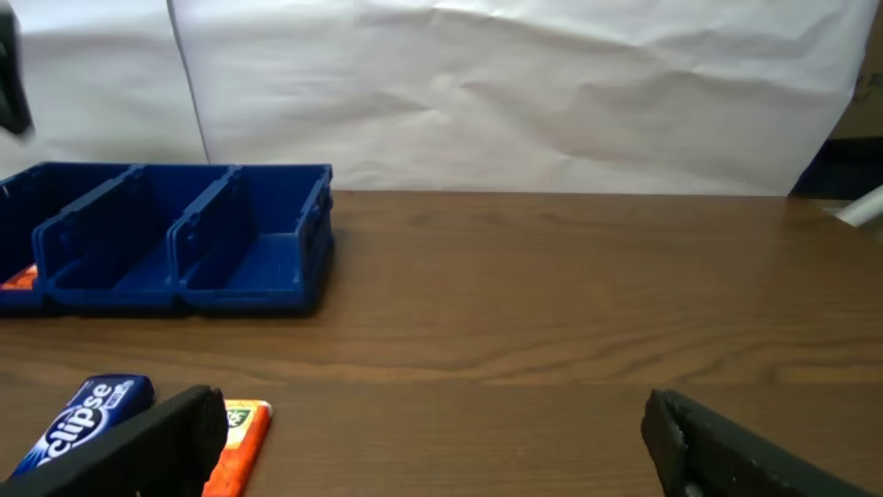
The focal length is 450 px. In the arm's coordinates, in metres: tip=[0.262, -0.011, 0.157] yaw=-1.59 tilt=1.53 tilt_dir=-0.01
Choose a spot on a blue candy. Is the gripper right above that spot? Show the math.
Blue candy: pixel (83, 416)
Spot straight below the gripper: below the picture
Offset right in the picture ~ -0.207 m
Offset up in the picture ~ 0.100 m
Picture right, in the arm's axes = (cos(yaw), sin(yaw)) = (cos(-1.59), sin(-1.59)) = (-0.019, -1.000)
Picture up, in the arm's axes = (-sin(yaw), cos(yaw)) = (1.000, -0.019)
Move = offset right * picture right + offset up * picture up = -0.207 * (-0.019, -1.000) + 0.100 * (1.000, -0.019) = (0.104, 0.205) m
New position = tip + move = (0.262, -0.011) + (0.104, 0.205) = (0.366, 0.194) m
Distance to move = sqrt(0.104**2 + 0.205**2) = 0.230 m
Lined up (within 0.02 m)? 0.230 >= 0.02, so no
